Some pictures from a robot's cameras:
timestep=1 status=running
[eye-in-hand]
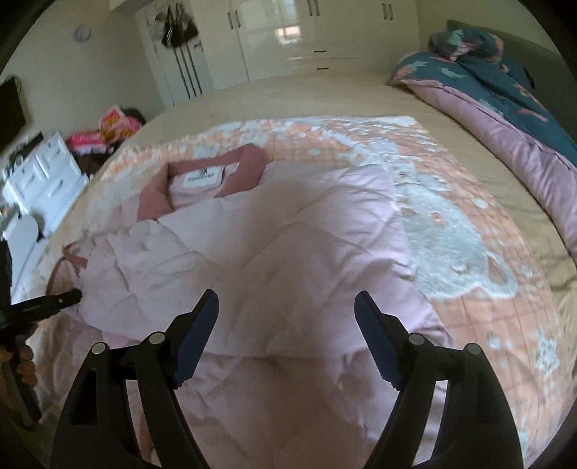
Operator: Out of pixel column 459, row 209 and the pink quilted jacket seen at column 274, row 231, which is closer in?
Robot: the pink quilted jacket seen at column 274, row 231
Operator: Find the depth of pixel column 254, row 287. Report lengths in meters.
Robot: around 0.17 m
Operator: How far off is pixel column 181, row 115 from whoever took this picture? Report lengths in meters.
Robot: around 0.86 m
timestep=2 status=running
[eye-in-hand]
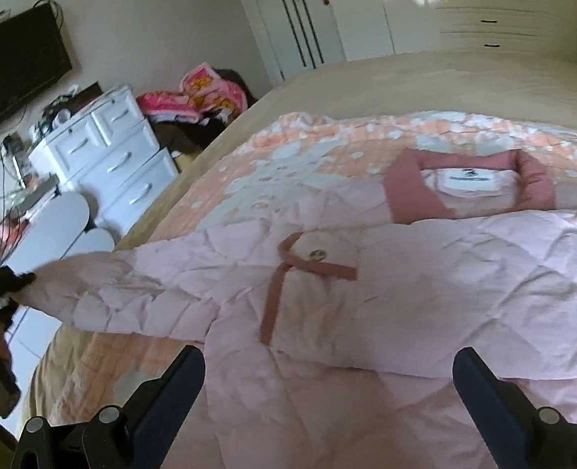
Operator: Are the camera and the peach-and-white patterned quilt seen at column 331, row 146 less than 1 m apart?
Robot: yes
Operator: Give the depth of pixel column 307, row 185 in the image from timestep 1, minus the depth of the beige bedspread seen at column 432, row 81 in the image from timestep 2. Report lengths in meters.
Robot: -0.59 m
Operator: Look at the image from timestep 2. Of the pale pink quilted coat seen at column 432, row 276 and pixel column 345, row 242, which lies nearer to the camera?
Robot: the pale pink quilted coat seen at column 432, row 276
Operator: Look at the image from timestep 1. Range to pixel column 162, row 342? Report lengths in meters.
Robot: around 0.07 m
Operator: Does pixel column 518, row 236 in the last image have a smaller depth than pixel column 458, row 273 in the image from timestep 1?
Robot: no
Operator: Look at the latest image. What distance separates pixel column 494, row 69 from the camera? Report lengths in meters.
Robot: around 0.85 m
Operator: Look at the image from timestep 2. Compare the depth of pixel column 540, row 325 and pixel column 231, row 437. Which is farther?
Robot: pixel column 231, row 437
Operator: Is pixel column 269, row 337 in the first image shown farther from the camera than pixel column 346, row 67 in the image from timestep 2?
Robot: no
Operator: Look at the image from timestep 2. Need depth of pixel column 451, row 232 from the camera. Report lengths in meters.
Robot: around 0.26 m
